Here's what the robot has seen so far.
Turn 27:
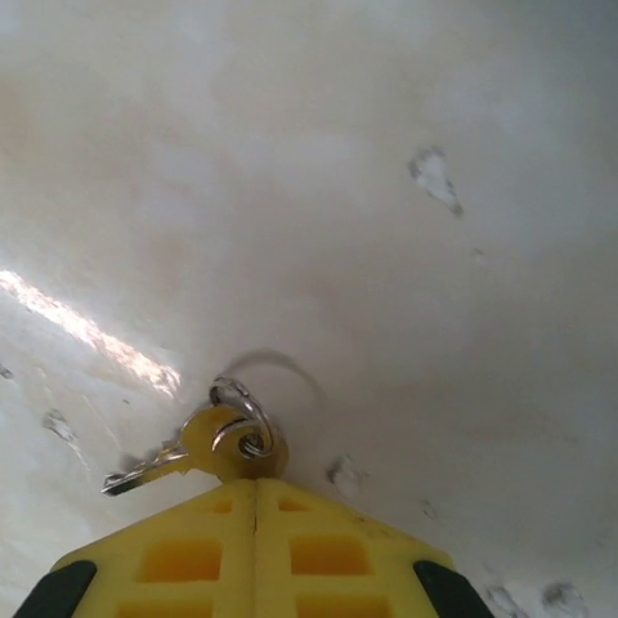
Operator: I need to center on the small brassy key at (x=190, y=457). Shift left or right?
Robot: left
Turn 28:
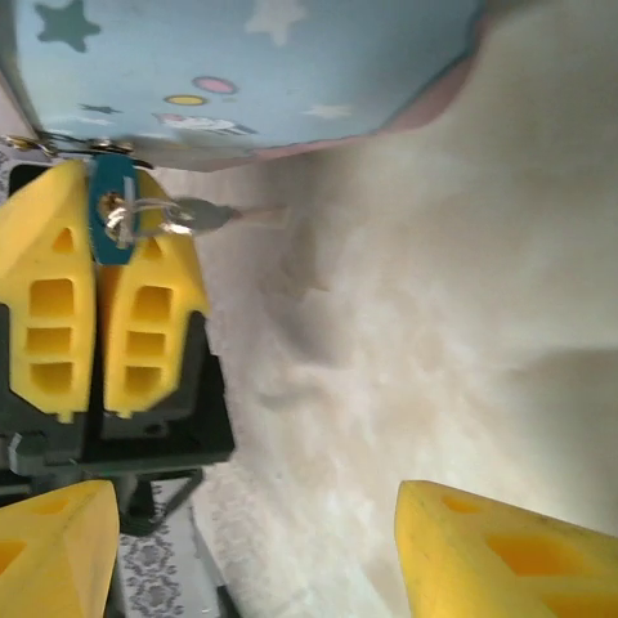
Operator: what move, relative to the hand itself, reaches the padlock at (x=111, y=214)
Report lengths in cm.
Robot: left: 3.2 centimetres, then up: 4.4 centimetres, then forward: 4.2 centimetres
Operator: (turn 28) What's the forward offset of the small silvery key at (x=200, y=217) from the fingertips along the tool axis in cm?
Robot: approx. 5.3 centimetres
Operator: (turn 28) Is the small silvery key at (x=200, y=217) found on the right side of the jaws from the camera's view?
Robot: no
